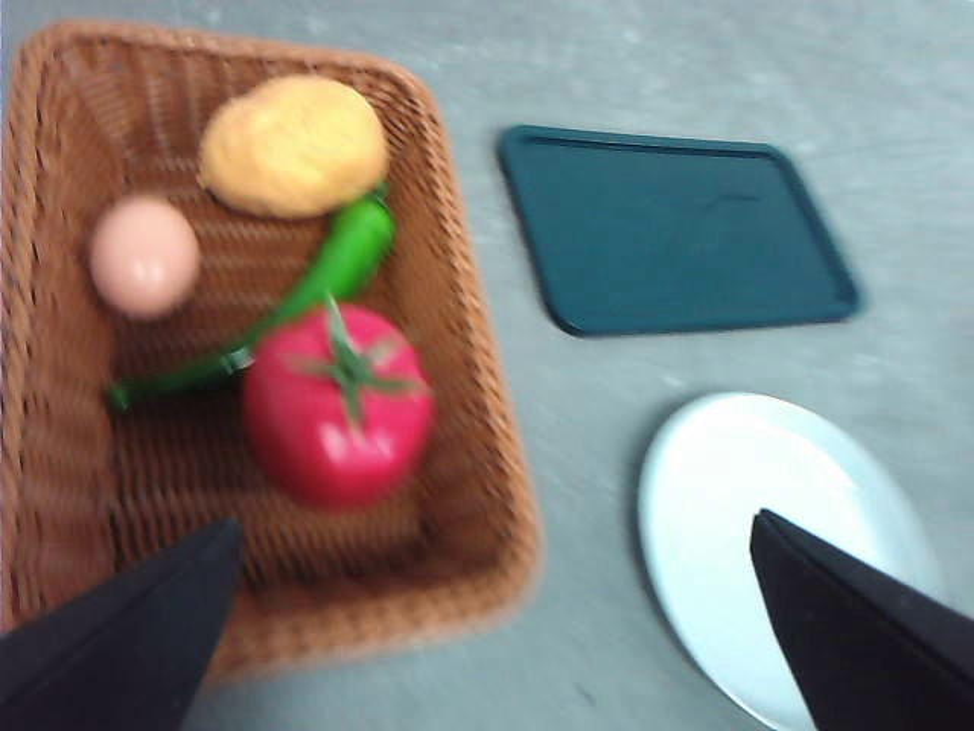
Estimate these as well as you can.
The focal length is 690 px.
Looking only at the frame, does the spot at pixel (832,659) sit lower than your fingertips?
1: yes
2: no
1
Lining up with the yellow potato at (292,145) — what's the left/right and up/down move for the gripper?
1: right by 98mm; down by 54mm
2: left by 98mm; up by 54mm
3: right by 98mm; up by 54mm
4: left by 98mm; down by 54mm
2
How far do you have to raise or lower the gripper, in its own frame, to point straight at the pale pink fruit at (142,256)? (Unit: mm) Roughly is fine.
up by 10mm
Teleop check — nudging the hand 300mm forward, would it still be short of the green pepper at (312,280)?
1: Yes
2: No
2
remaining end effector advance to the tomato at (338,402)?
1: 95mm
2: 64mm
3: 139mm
3
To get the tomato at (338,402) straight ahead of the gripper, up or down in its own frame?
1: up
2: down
2
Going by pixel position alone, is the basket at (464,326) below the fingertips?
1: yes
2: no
2
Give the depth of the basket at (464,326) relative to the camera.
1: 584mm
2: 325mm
2
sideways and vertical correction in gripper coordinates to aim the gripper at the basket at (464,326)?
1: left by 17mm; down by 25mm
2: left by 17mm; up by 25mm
1
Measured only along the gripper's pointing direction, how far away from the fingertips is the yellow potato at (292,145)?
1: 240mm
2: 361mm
1
